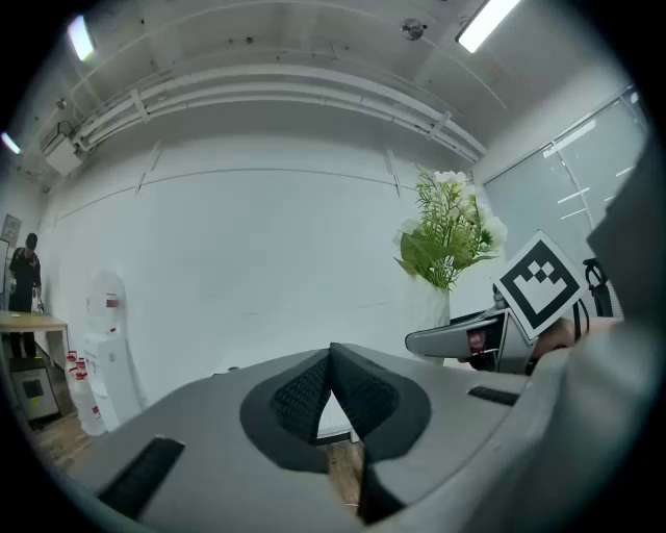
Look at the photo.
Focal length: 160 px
Operator: Need the camera-distance difference: point x=297, y=192 minus point x=253, y=281.
[A] 23 cm [B] 47 cm
Robot: A
Operator: How far is point x=264, y=218 from me, looking through this camera?
[A] 496 cm [B] 115 cm [C] 305 cm [D] 187 cm
Robot: B
Operator: Tell me how far it is between point x=199, y=169 and point x=297, y=192.
[A] 194 cm [B] 102 cm
Robot: B
Operator: How far apart are point x=247, y=213 and point x=316, y=299 in real space, point to point?
[A] 61 cm [B] 87 cm
Robot: B
Operator: Compute the norm of the vector from point x=297, y=200 to point x=253, y=281.
[A] 74 cm [B] 224 cm [C] 129 cm
Robot: A
